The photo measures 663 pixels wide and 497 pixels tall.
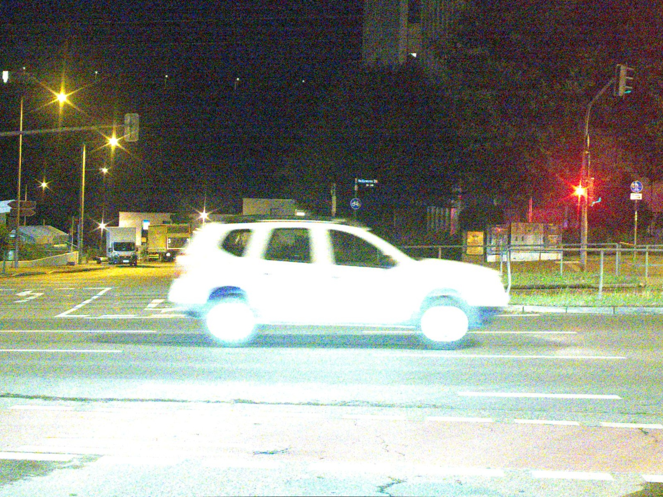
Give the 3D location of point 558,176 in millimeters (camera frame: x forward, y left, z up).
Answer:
(51628, -8228, 2587)

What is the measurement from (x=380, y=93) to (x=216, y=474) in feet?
166

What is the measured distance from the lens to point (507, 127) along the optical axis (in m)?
50.8

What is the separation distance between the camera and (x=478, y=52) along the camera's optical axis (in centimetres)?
6326

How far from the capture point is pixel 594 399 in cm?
1343

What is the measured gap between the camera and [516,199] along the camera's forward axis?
51.1m

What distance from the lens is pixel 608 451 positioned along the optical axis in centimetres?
1035

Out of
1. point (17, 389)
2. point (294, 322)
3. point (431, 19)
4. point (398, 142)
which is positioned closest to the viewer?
point (17, 389)

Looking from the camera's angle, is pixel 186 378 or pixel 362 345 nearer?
pixel 186 378

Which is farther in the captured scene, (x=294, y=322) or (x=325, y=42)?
(x=325, y=42)

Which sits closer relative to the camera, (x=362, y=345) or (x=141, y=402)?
(x=141, y=402)

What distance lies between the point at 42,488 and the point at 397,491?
2118mm

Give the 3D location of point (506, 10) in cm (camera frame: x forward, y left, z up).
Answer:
(5301, -652, 880)

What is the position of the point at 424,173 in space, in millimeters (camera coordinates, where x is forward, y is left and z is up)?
(57962, -3806, 3044)

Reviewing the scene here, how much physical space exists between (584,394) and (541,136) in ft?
125

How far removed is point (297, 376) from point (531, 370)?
8.78ft

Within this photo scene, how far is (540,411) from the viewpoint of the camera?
40.9 ft

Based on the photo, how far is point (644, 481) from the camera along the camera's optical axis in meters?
9.11

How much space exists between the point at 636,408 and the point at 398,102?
46.4 m

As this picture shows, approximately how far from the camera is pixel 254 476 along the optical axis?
892cm

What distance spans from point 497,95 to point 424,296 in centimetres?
3439

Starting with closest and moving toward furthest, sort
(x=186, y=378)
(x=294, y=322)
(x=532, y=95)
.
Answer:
1. (x=186, y=378)
2. (x=294, y=322)
3. (x=532, y=95)

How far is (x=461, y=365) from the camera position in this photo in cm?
1632
